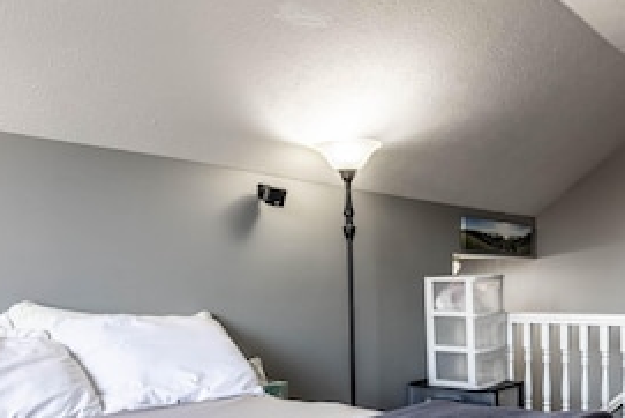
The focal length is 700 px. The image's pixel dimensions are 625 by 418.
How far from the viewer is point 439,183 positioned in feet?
12.9

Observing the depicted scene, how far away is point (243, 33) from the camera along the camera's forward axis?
2591mm

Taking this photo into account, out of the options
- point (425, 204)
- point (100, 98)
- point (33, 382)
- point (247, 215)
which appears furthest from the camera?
point (425, 204)

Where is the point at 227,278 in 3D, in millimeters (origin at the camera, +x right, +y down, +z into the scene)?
(-349, 313, 3157)

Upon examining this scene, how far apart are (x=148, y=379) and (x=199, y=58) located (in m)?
1.12

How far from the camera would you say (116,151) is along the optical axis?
2.93 meters

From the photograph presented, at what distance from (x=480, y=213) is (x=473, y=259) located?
30 centimetres

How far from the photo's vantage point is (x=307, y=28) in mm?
2638

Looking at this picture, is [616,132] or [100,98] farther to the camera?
[616,132]

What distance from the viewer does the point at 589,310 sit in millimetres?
4380

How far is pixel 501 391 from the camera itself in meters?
3.41

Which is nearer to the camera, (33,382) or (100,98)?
(33,382)

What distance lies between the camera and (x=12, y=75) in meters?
2.51

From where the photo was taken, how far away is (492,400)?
3.34 metres

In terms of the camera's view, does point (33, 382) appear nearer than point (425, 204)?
Yes

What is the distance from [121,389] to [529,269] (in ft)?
10.5

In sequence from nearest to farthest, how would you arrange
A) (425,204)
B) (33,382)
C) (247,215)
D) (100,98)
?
(33,382), (100,98), (247,215), (425,204)

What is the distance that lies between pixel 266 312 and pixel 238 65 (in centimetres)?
113

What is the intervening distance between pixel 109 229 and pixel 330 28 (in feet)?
3.70

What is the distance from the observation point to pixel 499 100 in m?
3.43

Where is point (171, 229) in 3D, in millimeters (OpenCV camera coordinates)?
(-546, 100, 3030)

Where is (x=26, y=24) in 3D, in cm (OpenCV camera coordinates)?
(-81, -52, 236)

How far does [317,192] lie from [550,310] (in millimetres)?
2052
